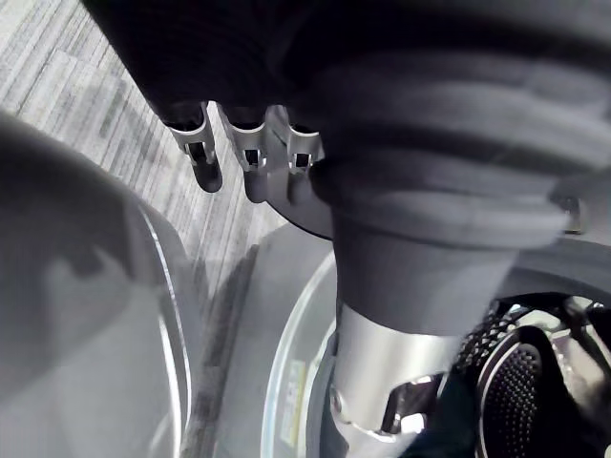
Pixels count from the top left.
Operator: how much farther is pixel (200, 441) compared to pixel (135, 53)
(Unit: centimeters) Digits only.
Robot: 46.1
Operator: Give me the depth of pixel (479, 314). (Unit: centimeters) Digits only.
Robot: 6.3
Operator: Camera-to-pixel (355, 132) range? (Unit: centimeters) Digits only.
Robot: 5.3
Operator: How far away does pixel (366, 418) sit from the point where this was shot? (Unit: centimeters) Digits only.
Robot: 7.8
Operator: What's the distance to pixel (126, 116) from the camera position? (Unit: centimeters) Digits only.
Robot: 55.3
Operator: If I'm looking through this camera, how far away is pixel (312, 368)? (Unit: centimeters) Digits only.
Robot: 32.8
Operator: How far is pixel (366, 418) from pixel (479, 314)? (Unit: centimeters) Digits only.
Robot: 4.2
